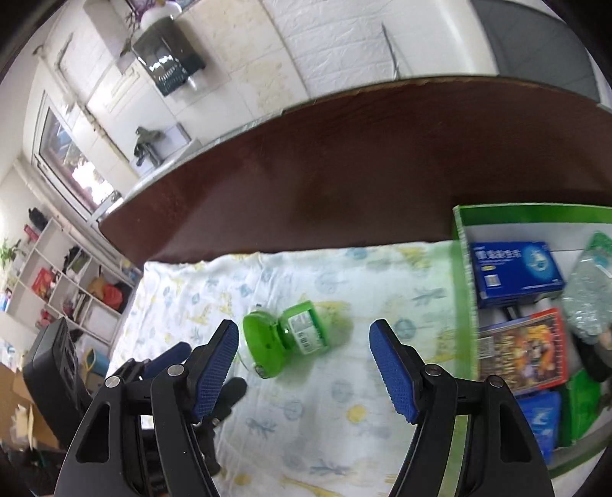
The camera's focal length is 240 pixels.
Q1. Is it point column 454, row 401 or point column 269, row 170 that's closer to the camera?
A1. Point column 454, row 401 sits closer.

Q2. What's the as-the-crow-flies distance from point column 269, row 170 to point column 432, row 277?
A2. Around 6.8in.

Q3. Distance of point column 432, row 277 from the lens?
A3. About 7.7in.

Q4. How far off is point column 278, row 421 from whoever took this picture?
A4. Approximately 6.9in.

Q5. So how far away from us is point column 318, row 373 in this picture?
A5. Close to 7.5in.

Q6. I'd like to know which is nearer the camera: point column 383, row 366 or point column 413, row 138.
A6. Point column 383, row 366 is the nearer one.

Q7. Point column 383, row 366 to point column 278, row 421, how far?
A7. It's about 5.6in.

